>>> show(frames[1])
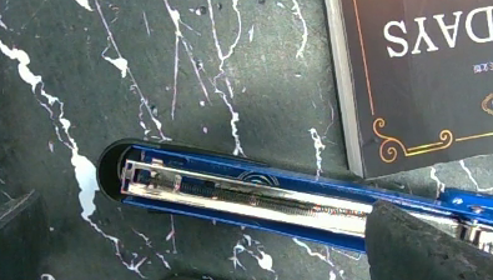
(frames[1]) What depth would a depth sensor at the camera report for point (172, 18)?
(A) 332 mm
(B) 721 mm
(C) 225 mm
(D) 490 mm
C
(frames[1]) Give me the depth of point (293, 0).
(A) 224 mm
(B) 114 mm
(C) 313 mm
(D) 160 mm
A
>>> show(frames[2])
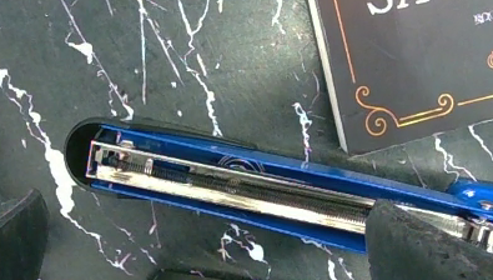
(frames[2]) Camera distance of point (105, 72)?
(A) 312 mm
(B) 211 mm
B
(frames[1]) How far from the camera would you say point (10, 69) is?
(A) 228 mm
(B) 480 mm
A
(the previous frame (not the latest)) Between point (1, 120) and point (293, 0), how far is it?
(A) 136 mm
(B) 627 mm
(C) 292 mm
A
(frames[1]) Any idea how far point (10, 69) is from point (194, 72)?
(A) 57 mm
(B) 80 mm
B
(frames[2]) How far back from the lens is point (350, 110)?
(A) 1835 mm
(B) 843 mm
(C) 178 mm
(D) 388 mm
C
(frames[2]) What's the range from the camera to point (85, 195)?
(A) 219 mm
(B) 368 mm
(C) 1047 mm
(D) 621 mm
A
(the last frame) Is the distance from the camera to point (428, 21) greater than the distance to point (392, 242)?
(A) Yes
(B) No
A
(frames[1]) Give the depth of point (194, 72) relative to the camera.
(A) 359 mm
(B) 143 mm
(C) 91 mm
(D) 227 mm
D
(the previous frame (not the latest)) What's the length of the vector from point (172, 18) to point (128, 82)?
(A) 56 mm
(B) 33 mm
B
